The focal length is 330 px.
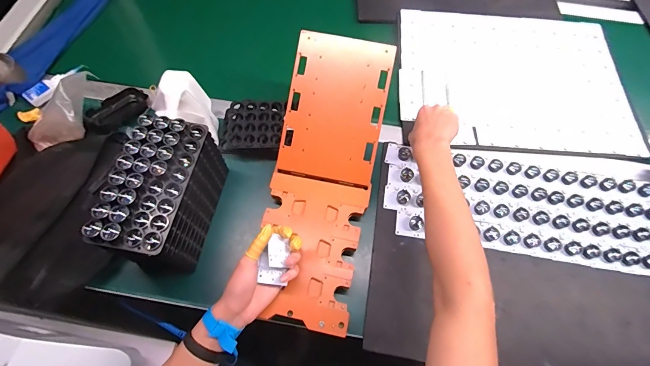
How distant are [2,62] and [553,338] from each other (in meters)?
1.093

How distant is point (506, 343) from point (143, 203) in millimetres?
554

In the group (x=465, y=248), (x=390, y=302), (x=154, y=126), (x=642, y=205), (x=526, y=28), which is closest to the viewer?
(x=465, y=248)

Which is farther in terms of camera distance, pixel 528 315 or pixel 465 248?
pixel 528 315

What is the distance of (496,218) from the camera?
0.574m

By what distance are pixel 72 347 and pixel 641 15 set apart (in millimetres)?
1377

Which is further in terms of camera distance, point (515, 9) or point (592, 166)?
point (515, 9)

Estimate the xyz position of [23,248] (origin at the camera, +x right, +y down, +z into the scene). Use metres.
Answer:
(-0.464, 0.100, 0.510)

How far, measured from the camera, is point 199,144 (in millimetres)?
480

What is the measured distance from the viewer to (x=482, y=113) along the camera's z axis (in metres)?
0.686

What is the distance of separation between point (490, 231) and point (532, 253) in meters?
0.077

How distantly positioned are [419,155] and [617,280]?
0.383m

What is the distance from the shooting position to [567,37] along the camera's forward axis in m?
0.759

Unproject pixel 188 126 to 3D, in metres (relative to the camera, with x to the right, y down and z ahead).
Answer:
(-0.199, -0.082, 0.482)

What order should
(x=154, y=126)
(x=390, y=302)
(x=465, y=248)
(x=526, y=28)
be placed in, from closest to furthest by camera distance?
(x=465, y=248) < (x=154, y=126) < (x=390, y=302) < (x=526, y=28)

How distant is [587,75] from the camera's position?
0.718m

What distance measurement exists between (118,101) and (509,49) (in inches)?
32.85

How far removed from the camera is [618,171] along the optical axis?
625mm

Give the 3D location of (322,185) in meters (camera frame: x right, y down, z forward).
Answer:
(-0.005, 0.005, 0.563)

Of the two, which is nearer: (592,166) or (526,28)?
(592,166)

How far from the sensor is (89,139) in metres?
0.585

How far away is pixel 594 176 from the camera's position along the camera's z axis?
605 mm

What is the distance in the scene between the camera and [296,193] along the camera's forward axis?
22.04 inches
